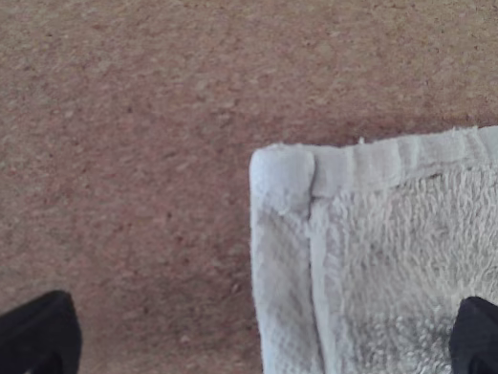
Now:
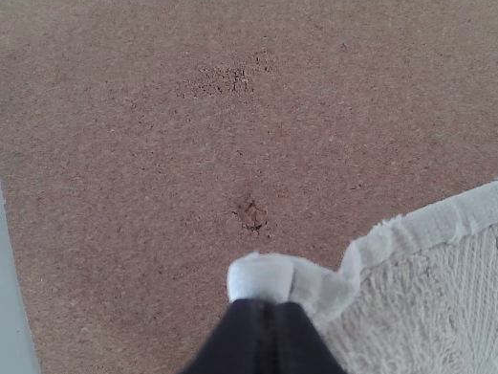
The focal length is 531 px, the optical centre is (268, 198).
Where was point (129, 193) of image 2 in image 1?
out of view
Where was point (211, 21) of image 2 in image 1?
[413, 85]
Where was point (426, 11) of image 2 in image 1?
out of view
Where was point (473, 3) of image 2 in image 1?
out of view
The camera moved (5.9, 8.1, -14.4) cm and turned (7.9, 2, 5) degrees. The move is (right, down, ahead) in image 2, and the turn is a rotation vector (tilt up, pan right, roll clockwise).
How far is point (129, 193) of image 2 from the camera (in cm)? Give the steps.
Same point in image 1: out of view, so can't triangulate
Estimated depth ≈ 24.3 cm
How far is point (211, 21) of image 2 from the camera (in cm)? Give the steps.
Same point in image 1: (413, 85)
Lens distortion: too large to triangulate
Estimated depth ≈ 26.6 cm
